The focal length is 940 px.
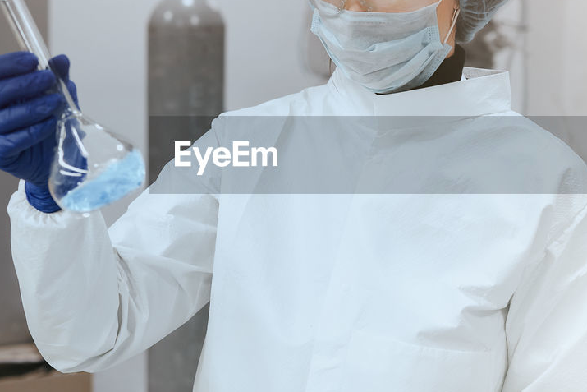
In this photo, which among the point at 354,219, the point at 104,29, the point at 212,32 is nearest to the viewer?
the point at 354,219

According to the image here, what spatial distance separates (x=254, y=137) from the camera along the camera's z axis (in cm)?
108

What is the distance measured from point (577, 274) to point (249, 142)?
392 millimetres

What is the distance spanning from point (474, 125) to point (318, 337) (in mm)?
288

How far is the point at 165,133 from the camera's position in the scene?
2.42 meters

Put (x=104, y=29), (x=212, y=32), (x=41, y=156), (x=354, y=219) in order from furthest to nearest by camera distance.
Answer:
(x=104, y=29), (x=212, y=32), (x=354, y=219), (x=41, y=156)

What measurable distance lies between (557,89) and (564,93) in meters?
0.03

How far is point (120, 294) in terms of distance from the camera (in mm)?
971

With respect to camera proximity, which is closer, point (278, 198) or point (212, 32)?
point (278, 198)

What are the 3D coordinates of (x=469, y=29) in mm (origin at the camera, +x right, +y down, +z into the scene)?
(210, -198, 1109)

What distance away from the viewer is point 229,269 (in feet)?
3.34

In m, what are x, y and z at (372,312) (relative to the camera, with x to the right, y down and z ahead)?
(0.08, 0.12, 0.96)

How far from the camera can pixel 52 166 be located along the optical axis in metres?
0.82

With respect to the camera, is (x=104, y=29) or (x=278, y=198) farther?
(x=104, y=29)

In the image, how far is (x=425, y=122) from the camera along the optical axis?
3.42 ft

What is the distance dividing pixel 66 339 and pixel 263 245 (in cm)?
23

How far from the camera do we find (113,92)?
3003mm

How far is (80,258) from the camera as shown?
889mm

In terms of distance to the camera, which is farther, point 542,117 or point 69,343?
point 542,117

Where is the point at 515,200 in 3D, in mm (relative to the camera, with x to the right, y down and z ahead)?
(225, 4, 944)

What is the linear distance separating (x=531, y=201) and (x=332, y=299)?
0.23m

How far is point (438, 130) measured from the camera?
103cm

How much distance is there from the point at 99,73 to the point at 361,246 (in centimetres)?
214
